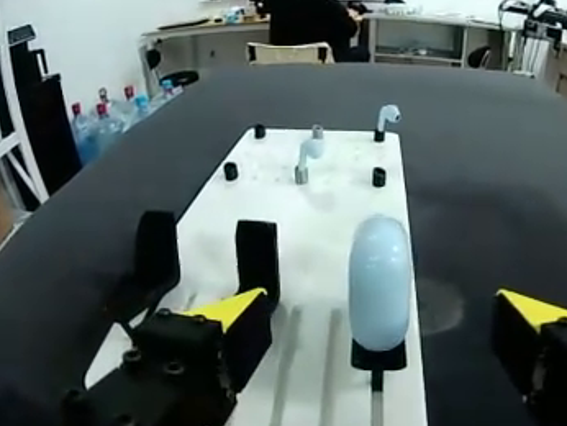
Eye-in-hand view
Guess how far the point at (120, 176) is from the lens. Somewhere near 32.3 cm.
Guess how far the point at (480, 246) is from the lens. Somewhere near 19.5 cm.
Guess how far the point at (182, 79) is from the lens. Somewhere near 216.3 cm.
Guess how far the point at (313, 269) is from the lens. Somewhere near 19.3 cm.
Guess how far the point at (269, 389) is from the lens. Somewhere near 13.6 cm.
